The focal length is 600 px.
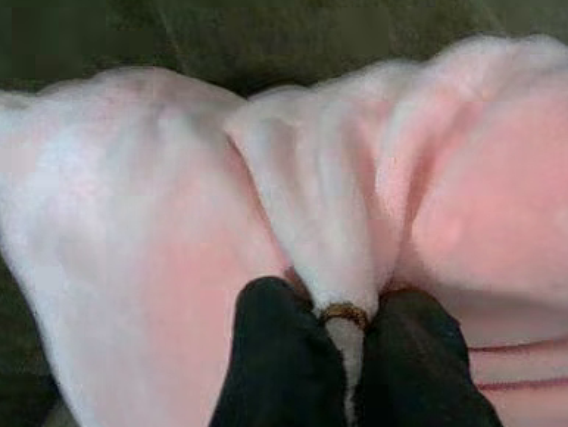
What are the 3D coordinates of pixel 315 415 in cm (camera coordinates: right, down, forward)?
(0.3, 2.2, 6.2)

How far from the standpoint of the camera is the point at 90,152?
0.163 metres

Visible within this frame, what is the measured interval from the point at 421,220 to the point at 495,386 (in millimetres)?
37

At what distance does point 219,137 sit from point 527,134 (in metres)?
0.065

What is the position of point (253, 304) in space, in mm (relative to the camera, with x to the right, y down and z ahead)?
(-4, 13, 84)

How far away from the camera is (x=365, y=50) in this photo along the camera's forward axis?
0.212 m

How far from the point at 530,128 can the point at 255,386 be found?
60 mm

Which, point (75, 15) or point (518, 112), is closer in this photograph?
point (518, 112)

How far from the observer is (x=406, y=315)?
0.269ft

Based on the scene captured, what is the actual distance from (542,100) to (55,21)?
0.259 metres

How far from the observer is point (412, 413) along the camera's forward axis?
0.064 metres

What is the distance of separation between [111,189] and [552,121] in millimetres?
102

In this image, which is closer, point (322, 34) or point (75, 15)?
point (322, 34)

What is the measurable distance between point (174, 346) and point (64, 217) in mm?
57

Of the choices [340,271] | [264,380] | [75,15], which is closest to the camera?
[264,380]

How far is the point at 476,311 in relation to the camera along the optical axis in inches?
3.92

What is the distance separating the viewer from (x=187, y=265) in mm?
126

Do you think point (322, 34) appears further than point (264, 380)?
Yes

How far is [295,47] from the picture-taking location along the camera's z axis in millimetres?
234

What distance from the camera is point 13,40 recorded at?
306mm

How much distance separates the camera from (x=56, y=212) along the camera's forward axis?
16.8 centimetres

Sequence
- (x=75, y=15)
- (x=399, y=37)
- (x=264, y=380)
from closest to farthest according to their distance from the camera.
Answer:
1. (x=264, y=380)
2. (x=399, y=37)
3. (x=75, y=15)

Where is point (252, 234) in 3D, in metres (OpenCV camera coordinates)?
(-0.006, 0.004, 0.113)
